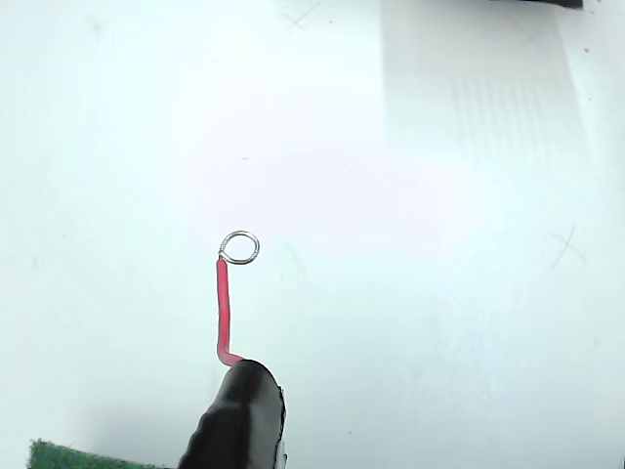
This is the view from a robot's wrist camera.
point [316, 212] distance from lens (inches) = 10.3
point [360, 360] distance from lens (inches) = 9.3
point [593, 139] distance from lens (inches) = 10.9
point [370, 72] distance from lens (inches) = 11.5
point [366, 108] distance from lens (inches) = 11.1
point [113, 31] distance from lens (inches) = 12.1
